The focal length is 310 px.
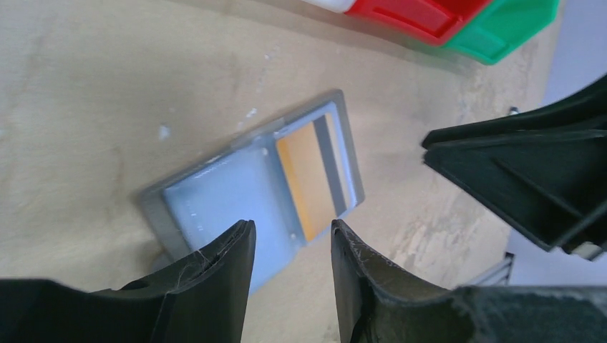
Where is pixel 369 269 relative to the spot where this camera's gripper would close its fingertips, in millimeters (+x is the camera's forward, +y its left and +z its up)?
(-63, -25, -1)

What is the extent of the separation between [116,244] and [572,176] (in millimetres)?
238

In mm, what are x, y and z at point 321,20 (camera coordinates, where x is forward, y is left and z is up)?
(215, -10, 108)

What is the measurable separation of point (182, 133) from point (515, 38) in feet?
1.101

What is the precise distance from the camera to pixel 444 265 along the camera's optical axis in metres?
0.452

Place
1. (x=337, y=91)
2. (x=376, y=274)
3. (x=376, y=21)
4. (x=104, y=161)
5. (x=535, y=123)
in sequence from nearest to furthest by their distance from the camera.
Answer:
(x=376, y=274)
(x=104, y=161)
(x=535, y=123)
(x=376, y=21)
(x=337, y=91)

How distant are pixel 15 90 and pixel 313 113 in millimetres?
157

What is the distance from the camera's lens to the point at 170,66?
15.8cm

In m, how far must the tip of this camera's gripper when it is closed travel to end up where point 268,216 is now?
0.066

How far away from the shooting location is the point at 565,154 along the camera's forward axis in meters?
0.154

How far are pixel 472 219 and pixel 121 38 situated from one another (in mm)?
511

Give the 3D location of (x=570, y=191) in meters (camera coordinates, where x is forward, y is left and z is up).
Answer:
(0.157, -0.136, -0.009)

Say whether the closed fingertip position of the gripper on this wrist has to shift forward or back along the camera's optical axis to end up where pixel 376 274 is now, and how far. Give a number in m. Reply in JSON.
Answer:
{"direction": "back", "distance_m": 0.067}

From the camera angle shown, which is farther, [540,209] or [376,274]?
[540,209]

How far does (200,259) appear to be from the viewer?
0.298 feet

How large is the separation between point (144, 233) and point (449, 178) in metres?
0.175

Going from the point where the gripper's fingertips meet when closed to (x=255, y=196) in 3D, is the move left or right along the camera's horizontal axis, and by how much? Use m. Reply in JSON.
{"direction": "left", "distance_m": 0.026}

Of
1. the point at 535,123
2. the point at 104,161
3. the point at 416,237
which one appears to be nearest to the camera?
the point at 104,161

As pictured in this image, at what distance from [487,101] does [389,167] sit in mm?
228

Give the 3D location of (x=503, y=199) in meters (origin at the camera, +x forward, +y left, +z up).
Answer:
(0.172, -0.110, -0.014)

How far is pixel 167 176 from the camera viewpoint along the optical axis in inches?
6.65

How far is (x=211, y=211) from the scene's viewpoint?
182 millimetres

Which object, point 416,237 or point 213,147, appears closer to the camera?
point 213,147

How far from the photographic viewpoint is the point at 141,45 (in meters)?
0.148

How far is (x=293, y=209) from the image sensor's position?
8.75 inches

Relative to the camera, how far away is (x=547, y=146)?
156 mm

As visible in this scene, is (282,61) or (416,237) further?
(416,237)
